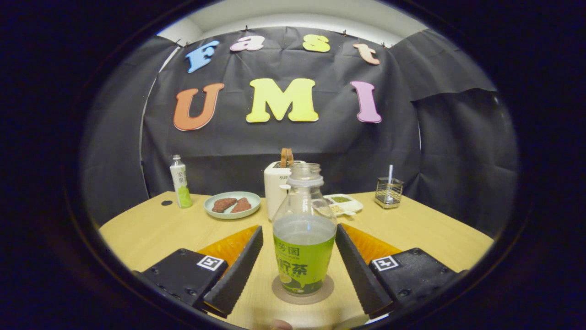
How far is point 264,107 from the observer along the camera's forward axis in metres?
0.607

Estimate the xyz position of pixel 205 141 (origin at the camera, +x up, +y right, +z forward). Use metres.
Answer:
(0.138, -0.423, 0.577)

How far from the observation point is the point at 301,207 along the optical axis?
11.7cm

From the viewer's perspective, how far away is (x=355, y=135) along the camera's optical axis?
64.7 centimetres

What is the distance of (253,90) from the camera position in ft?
1.956

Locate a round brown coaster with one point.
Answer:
(303, 299)

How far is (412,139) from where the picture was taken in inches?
27.27

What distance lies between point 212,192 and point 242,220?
0.338 meters

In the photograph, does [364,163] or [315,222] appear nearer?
[315,222]

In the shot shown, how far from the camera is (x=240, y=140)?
599 mm

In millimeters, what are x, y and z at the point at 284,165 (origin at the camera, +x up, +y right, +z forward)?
(7, -37, 413)

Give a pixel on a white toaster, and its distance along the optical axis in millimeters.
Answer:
(276, 188), 339 millimeters

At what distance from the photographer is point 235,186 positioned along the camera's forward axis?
0.608 m

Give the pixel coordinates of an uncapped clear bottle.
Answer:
(304, 243)

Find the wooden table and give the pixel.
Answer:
(421, 229)

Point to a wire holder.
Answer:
[387, 192]

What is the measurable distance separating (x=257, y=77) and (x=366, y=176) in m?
0.792

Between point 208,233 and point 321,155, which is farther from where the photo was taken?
point 321,155

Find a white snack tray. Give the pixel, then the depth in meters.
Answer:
[342, 204], 0.456 meters

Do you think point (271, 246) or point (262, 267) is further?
point (271, 246)

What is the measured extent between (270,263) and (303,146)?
524mm

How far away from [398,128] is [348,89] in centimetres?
38.1

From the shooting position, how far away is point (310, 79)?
2.027 ft
